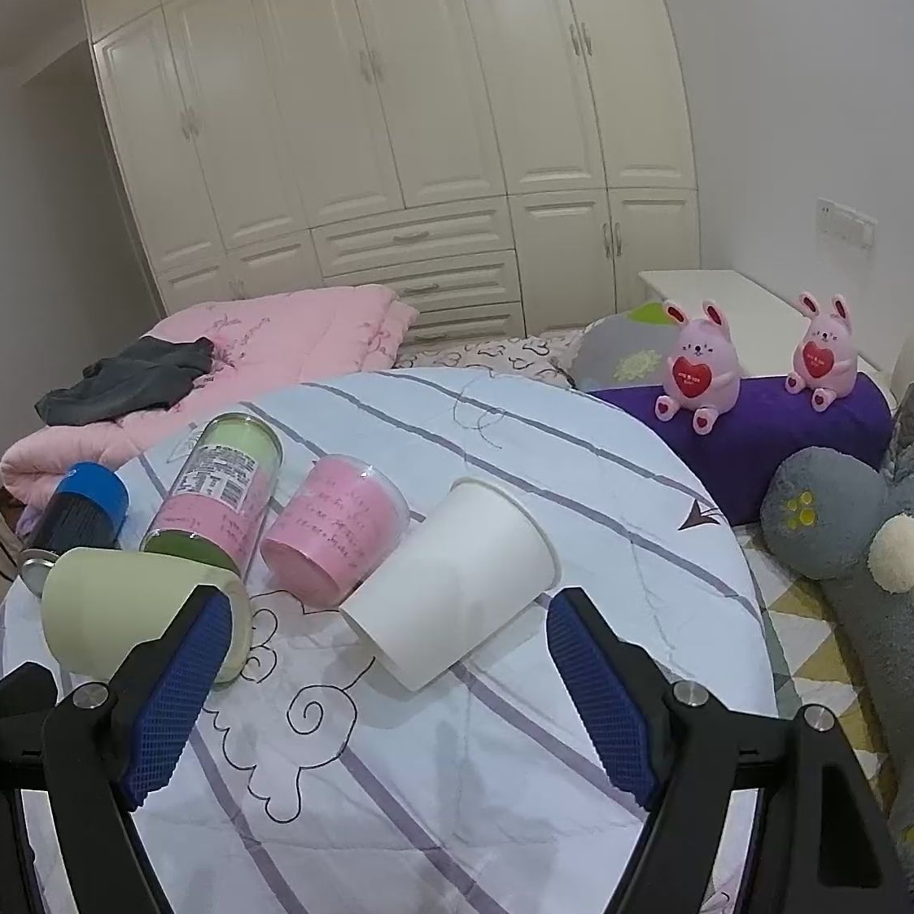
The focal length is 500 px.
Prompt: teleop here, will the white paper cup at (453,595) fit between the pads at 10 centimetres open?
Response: yep

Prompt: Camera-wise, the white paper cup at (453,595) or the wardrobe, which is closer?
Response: the white paper cup

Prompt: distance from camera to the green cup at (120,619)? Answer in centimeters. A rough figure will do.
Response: 21 centimetres

